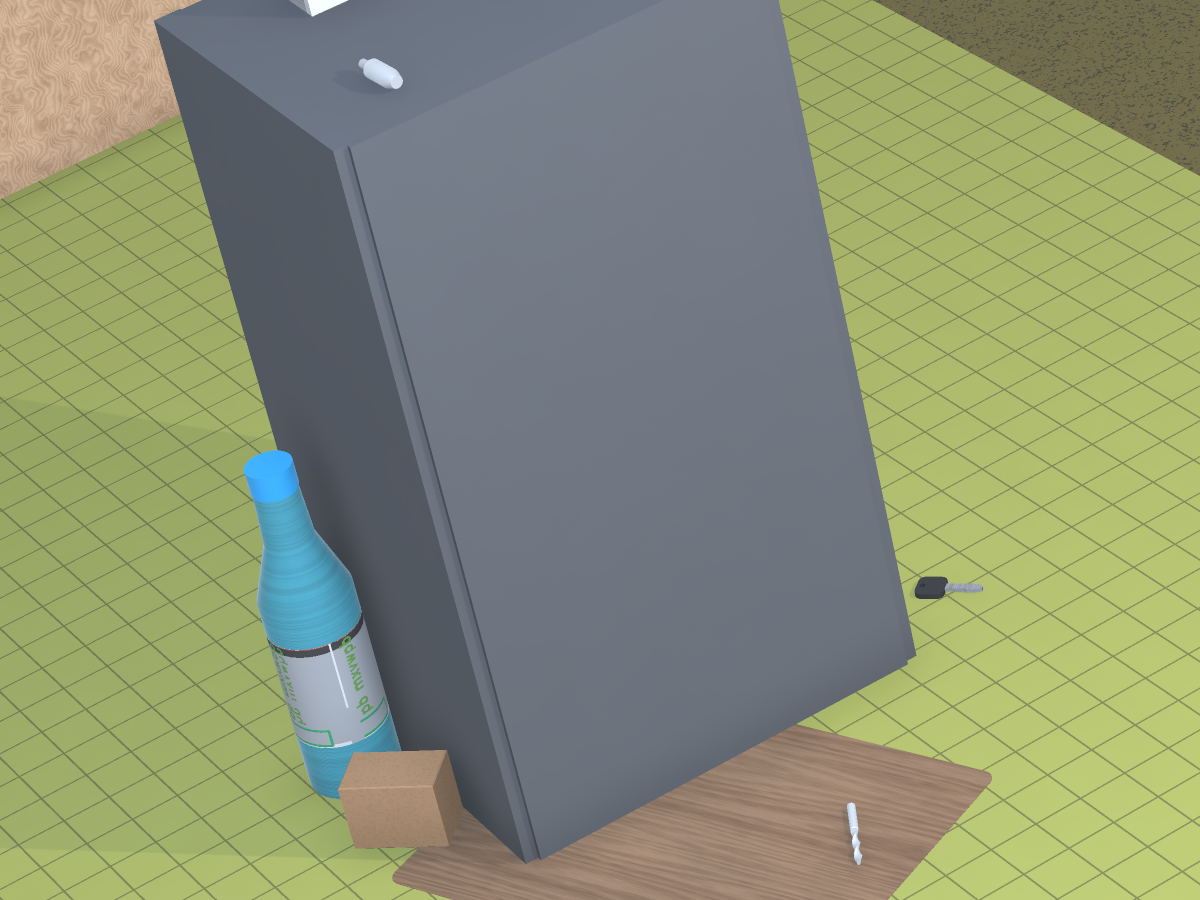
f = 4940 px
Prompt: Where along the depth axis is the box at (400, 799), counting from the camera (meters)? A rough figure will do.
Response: ~3.0 meters

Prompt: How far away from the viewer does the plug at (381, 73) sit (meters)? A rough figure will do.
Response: ~2.7 meters

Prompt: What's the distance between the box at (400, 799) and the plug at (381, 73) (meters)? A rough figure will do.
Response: ~0.5 meters

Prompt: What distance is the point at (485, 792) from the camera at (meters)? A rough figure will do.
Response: ~3.0 meters

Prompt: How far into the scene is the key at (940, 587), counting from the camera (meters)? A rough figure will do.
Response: ~3.1 meters

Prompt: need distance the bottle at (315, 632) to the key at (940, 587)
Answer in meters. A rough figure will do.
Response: ~0.4 meters

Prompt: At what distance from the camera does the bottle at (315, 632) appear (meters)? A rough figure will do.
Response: ~3.0 meters

